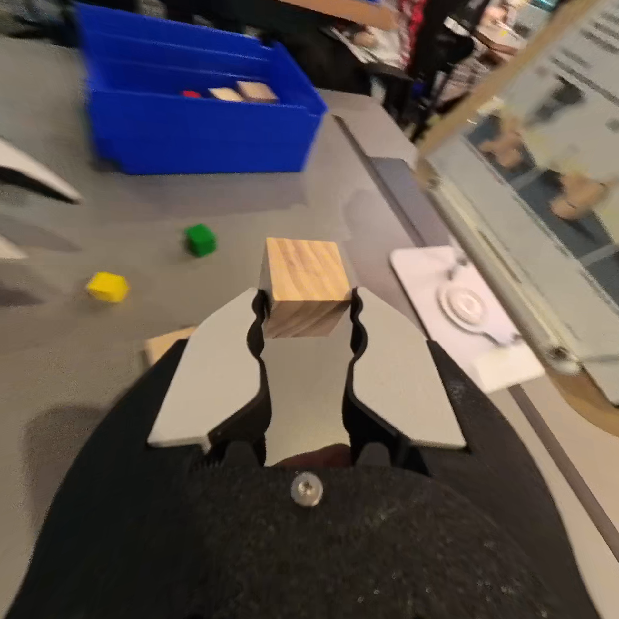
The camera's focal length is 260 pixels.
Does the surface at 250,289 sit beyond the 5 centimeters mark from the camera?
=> Yes.
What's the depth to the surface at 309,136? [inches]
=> About 15.5 inches.
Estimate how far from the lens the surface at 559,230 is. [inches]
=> About 8.4 inches.
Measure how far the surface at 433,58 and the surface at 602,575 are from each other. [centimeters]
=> About 278.9 centimeters.
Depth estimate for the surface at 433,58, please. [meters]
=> About 1.936 meters.
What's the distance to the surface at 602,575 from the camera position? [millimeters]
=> About 250 millimeters.
